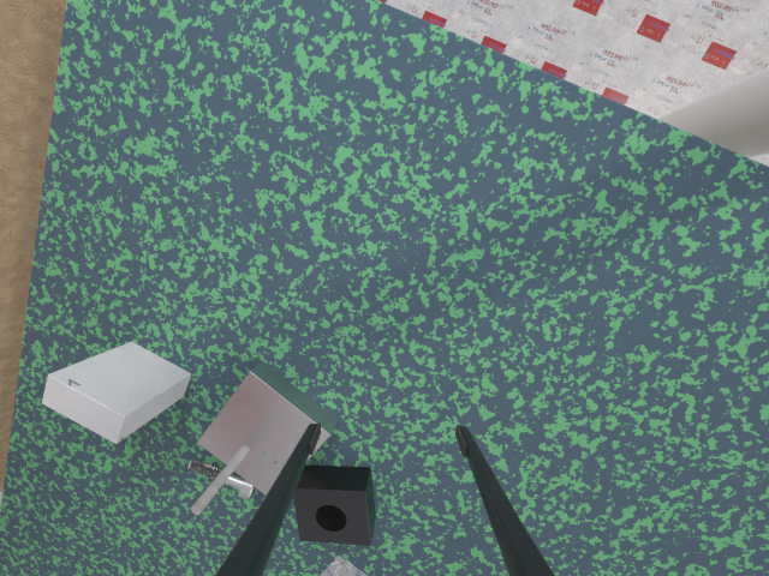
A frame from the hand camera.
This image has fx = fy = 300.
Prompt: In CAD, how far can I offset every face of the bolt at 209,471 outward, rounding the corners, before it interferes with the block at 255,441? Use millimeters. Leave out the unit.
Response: 5

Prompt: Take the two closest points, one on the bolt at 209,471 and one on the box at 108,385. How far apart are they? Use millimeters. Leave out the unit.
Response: 70

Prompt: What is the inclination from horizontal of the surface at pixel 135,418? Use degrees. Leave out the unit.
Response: 90

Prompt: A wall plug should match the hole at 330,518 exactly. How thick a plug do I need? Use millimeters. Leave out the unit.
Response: 32

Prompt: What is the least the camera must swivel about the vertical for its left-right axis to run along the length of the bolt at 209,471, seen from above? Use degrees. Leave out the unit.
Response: 17

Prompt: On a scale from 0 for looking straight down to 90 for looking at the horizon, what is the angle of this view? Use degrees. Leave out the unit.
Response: 14

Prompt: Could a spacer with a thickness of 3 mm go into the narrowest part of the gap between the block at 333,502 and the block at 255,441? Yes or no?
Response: Yes.

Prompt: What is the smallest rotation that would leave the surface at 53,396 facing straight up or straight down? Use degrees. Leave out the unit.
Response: 0

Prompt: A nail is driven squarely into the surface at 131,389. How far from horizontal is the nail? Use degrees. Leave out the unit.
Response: 0

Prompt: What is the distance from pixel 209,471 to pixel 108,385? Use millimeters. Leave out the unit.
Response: 137

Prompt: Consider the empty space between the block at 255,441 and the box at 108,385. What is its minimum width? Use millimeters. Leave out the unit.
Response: 45

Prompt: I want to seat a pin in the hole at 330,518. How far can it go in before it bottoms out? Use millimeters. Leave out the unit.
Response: 15

